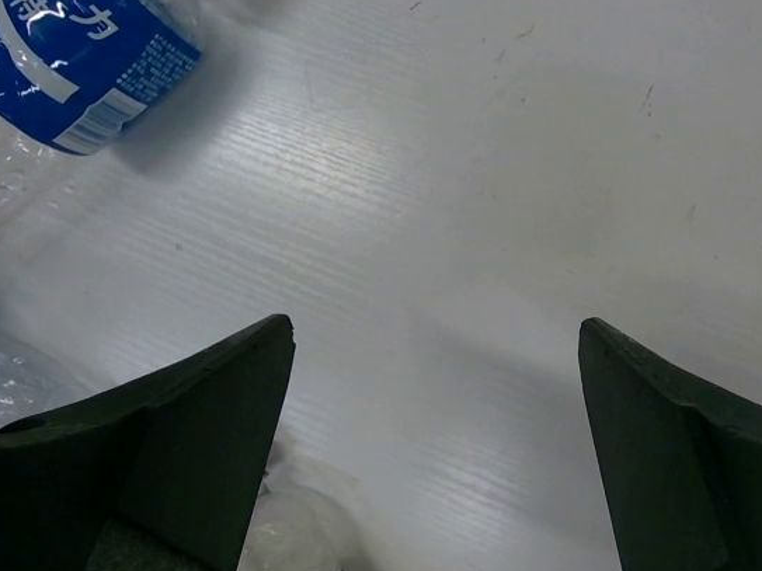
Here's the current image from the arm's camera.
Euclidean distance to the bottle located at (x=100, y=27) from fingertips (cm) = 17.4
